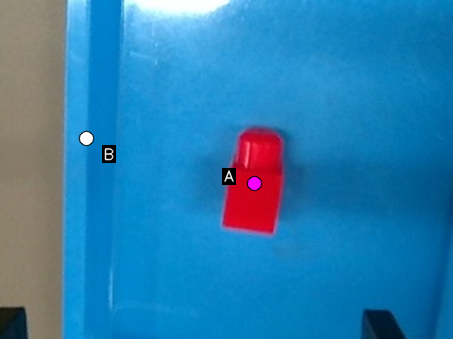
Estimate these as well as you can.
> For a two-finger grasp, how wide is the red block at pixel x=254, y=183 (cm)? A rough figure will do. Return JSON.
{"estimate_cm": 3}
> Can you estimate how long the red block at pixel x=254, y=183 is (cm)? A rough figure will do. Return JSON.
{"estimate_cm": 6}
